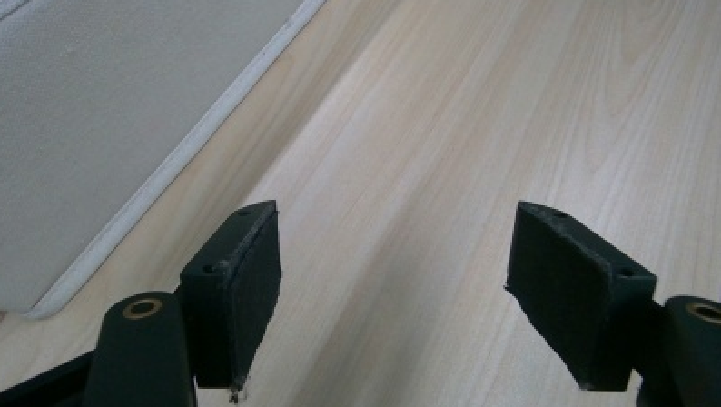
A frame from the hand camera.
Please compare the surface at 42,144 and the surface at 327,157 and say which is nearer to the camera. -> The surface at 42,144.
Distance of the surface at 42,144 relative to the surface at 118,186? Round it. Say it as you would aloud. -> Four centimetres.
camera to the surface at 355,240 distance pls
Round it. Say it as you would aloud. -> Eighteen centimetres.
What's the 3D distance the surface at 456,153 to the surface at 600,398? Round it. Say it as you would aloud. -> Twelve centimetres.
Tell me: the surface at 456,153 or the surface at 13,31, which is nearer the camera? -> The surface at 13,31.
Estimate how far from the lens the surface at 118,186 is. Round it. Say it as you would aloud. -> Sixteen centimetres.
